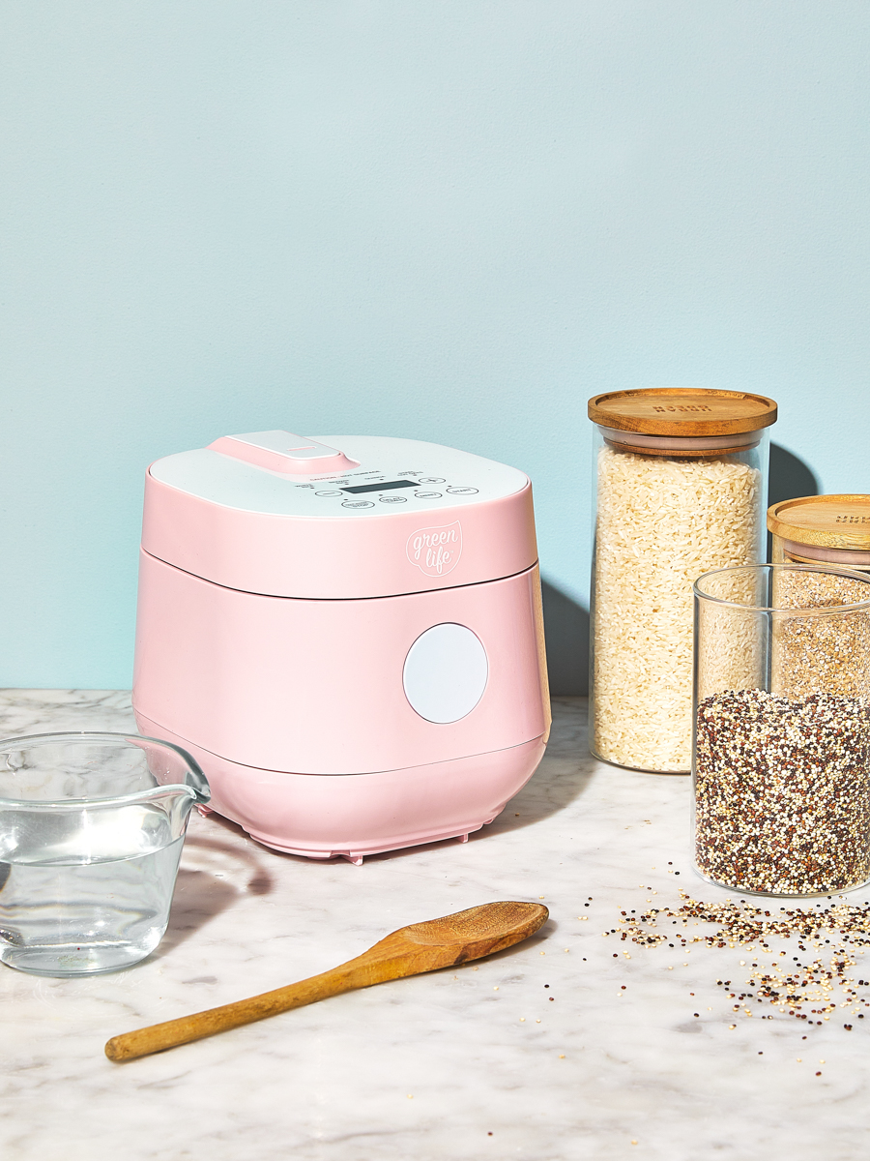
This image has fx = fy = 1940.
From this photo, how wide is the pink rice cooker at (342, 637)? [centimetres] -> I'd estimate 24.6 cm.
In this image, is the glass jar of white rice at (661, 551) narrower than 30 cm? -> yes
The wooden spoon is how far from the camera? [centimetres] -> Depth: 100.4 cm.
